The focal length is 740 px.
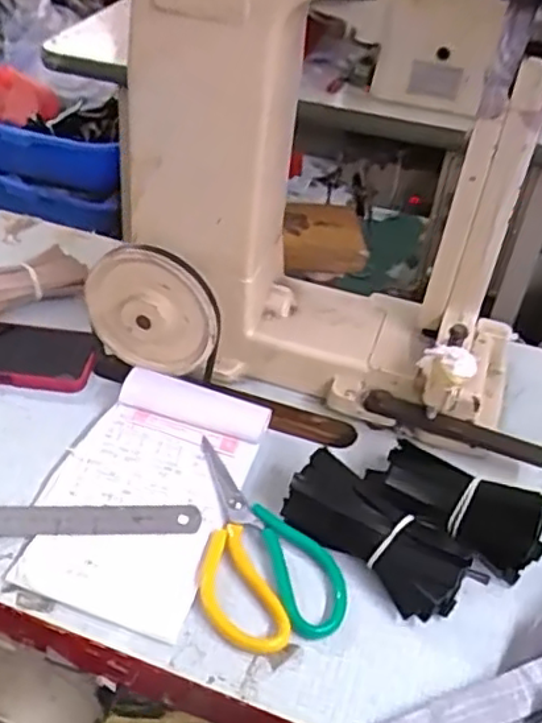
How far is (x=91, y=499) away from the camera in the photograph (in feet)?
1.90

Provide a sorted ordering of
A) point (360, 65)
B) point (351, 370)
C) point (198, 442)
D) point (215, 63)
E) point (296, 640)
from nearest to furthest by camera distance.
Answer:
point (296, 640) → point (215, 63) → point (198, 442) → point (351, 370) → point (360, 65)

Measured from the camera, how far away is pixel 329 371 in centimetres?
70.8

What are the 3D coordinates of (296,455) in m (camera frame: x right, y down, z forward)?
(0.022, 0.084, 0.660)

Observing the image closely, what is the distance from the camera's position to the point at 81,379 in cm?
67.6

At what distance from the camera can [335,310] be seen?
0.76m

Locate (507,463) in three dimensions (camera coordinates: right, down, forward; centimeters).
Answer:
(21.0, 9.2, 68.1)

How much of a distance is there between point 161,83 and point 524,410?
459 millimetres

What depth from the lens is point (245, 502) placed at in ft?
1.95

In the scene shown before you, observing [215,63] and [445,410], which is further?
[445,410]

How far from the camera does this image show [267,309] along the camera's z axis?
0.74 metres

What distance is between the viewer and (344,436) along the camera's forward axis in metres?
0.69

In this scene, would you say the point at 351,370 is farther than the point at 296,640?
Yes

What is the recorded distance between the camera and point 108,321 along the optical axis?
660 millimetres

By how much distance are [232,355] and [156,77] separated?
0.26 meters

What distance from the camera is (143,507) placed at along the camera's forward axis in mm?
579

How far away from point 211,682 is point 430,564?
176 mm

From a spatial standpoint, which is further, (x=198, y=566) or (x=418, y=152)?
(x=418, y=152)

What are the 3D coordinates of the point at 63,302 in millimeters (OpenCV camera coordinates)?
(-219, -62, 766)

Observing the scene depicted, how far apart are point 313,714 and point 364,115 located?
1248 mm

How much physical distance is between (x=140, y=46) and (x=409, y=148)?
122.8 cm

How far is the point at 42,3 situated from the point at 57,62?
0.56 m

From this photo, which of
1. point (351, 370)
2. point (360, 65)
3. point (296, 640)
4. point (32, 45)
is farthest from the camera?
point (32, 45)
